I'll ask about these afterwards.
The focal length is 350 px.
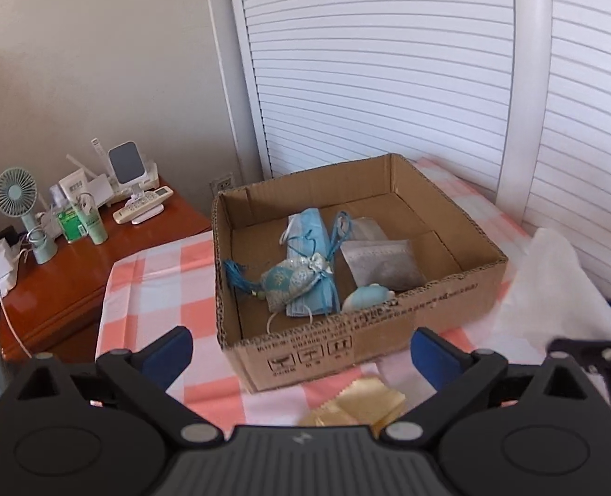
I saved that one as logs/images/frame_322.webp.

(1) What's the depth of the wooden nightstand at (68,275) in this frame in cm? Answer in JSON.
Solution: {"result_cm": 55}
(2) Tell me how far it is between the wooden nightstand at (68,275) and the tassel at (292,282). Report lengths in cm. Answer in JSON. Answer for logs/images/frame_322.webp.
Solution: {"result_cm": 49}
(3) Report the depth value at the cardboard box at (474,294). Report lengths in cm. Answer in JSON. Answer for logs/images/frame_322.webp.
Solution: {"result_cm": 28}
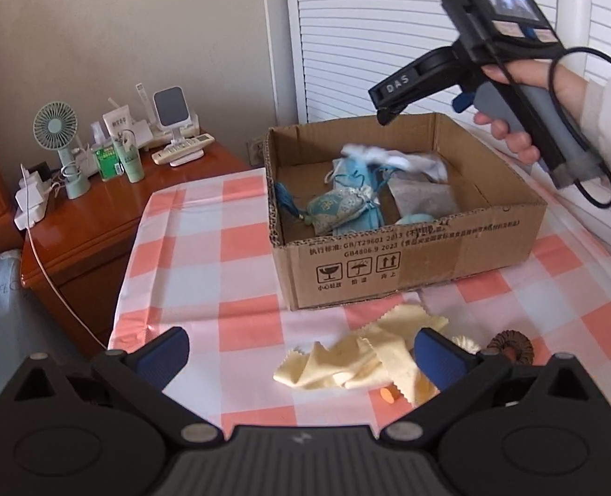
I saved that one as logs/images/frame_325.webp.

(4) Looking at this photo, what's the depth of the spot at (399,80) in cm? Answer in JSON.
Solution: {"result_cm": 25}
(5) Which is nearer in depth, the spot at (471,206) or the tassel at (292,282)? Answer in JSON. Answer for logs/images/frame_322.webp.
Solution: {"result": "tassel at (292,282)"}
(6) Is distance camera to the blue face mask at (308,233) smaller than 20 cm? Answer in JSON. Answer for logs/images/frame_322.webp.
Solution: {"result": false}
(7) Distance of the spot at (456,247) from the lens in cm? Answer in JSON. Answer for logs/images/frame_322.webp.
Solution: {"result_cm": 36}
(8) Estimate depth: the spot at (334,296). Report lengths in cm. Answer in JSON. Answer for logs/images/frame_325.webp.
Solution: {"result_cm": 29}
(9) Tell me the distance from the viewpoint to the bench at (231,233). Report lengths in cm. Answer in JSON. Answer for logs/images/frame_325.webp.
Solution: {"result_cm": 40}
